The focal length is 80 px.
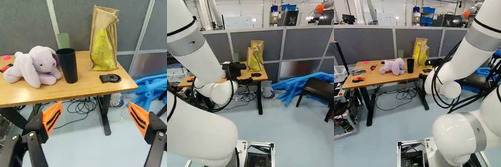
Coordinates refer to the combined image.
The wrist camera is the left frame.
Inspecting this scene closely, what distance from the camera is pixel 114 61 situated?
0.545 metres

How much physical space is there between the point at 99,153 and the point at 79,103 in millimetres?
646

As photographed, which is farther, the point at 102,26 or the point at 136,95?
the point at 136,95

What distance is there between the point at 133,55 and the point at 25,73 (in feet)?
3.546

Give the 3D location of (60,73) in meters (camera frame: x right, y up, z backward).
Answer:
(-0.133, 0.054, -0.510)

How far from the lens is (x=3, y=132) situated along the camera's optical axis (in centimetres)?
88.1

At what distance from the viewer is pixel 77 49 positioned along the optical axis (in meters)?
0.908

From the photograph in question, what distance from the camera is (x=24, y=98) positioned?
42.2 centimetres

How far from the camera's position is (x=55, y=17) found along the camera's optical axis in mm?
747

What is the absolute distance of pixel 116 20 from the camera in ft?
1.223

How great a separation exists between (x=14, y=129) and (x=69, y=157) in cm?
71.5

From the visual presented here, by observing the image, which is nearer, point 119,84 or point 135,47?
point 119,84

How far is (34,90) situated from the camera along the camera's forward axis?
1.520ft

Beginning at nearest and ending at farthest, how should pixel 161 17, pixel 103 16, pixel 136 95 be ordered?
pixel 103 16, pixel 161 17, pixel 136 95

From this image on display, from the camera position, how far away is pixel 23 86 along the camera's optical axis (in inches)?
19.53

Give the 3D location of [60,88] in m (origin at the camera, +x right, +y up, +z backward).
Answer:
(-0.115, -0.028, -0.458)

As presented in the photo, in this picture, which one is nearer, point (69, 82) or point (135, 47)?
point (69, 82)

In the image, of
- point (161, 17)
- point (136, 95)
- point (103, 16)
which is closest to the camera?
point (103, 16)

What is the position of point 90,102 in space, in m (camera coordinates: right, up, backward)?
(0.103, -0.293, -1.239)

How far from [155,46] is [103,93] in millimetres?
1065

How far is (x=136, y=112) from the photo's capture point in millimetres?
100

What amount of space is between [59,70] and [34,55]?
0.593 feet

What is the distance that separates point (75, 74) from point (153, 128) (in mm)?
409
